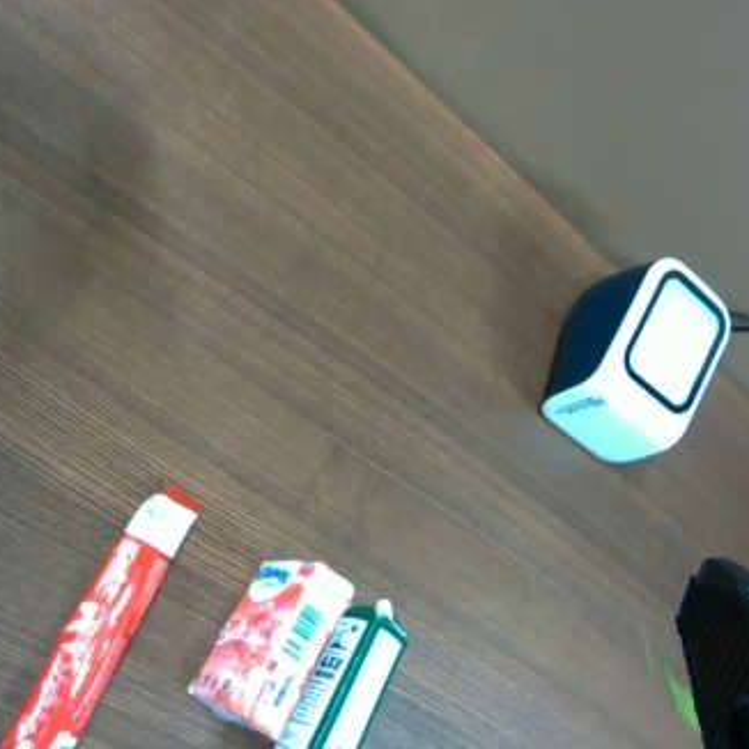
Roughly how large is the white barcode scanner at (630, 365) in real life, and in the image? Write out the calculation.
Physical size ≈ 14.2 cm
Opposite edges: (588, 449), (681, 264)
Size in the image = √((681 − 588)² + (449 − 264)²) = 207 px
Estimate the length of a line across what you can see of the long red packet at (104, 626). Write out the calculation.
Physical size ≈ 2.8 cm
Opposite edges: (76, 610), (130, 640)
Size in the image = √((130 − 76)² + (640 − 610)²) = 62 px
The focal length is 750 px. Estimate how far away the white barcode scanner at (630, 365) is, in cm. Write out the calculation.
Distance = focal length × physical size ÷ size in the image = 750 × 14.2 ÷ 207 = 51.4 cm
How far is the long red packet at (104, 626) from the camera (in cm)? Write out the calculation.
Distance = focal length × physical size ÷ size in the image = 750 × 2.8 ÷ 62 = 33.9 cm
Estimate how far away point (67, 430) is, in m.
0.351
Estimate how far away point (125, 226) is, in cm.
39.5
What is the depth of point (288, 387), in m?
0.422
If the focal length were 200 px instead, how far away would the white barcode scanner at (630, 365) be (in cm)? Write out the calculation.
Distance = focal length × physical size ÷ size in the image = 200 × 14.2 ÷ 207 = 13.7 cm
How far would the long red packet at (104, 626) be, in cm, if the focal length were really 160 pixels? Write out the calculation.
Distance = focal length × physical size ÷ size in the image = 160 × 2.8 ÷ 62 = 7.2 cm
